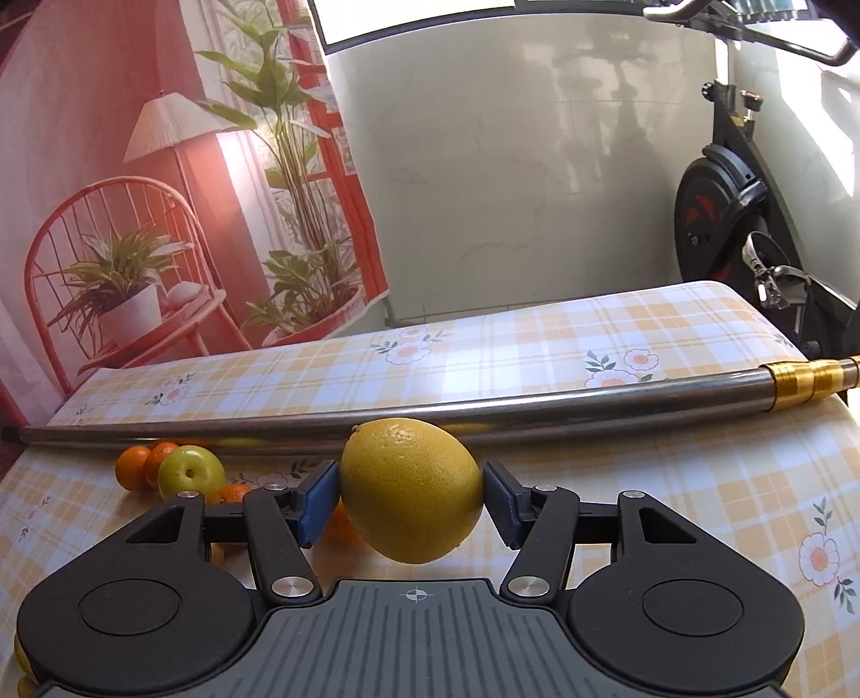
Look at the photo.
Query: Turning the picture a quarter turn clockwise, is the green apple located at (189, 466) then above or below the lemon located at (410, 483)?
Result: above
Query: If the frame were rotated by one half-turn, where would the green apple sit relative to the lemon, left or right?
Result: right
